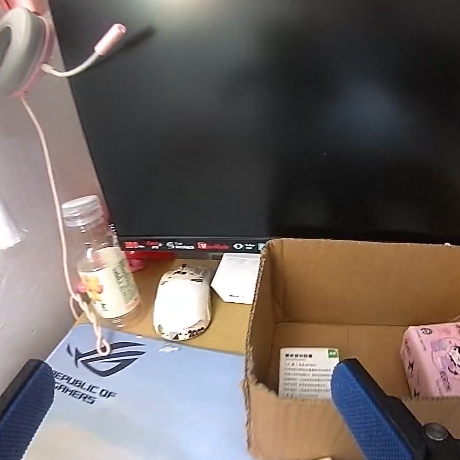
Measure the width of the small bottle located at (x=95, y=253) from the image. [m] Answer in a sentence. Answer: Measured across, the small bottle located at (x=95, y=253) comes to 0.055 meters.
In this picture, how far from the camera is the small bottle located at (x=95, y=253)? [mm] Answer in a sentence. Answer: Seen from the camera, the small bottle located at (x=95, y=253) lies at a depth of 334 millimeters.
